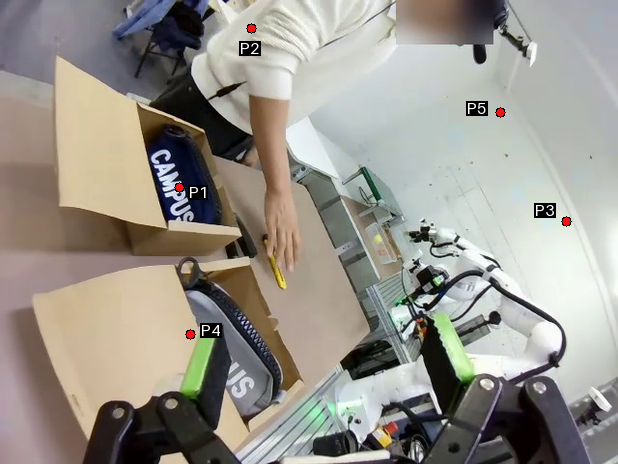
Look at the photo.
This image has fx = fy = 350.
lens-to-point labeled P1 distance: 0.57 meters.
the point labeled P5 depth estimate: 3.08 meters.
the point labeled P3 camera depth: 2.67 meters.
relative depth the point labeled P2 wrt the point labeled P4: 0.27 meters.
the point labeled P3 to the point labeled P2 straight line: 3.26 meters.
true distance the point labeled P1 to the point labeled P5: 3.55 meters.
